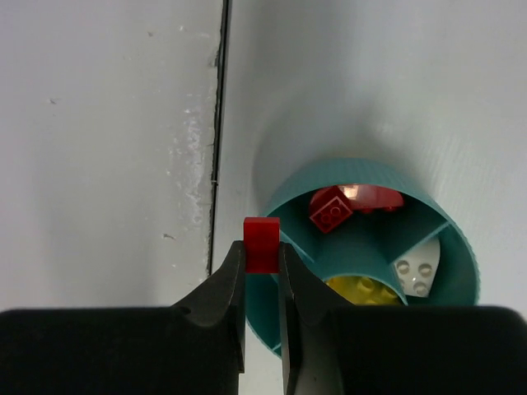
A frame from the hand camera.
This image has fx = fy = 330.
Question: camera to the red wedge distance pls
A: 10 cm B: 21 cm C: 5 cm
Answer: B

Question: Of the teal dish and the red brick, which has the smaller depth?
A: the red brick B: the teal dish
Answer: A

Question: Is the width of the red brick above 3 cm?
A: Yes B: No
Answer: B

